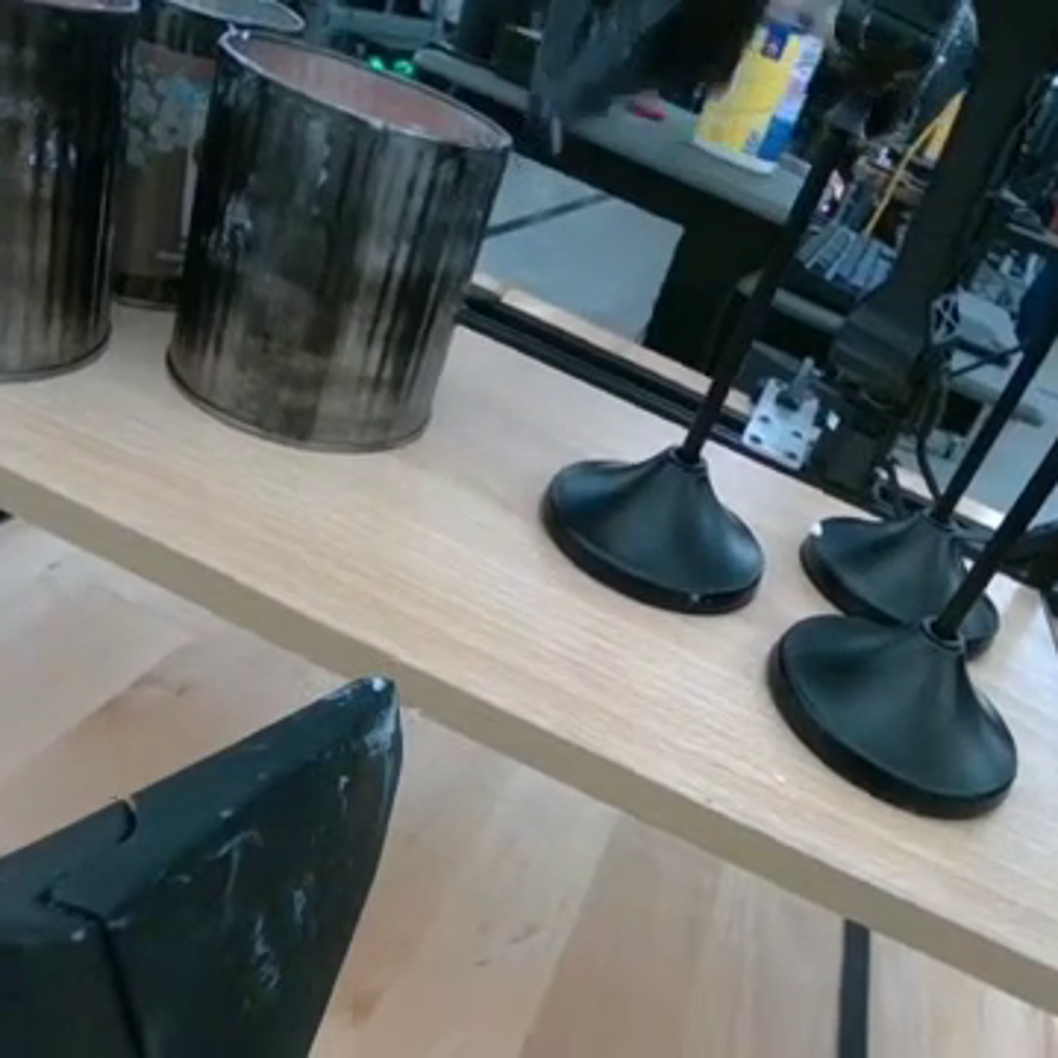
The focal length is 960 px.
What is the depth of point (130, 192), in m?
0.269
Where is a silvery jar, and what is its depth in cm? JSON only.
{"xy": [330, 251], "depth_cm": 23.0}
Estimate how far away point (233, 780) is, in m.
0.079
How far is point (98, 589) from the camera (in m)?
0.390
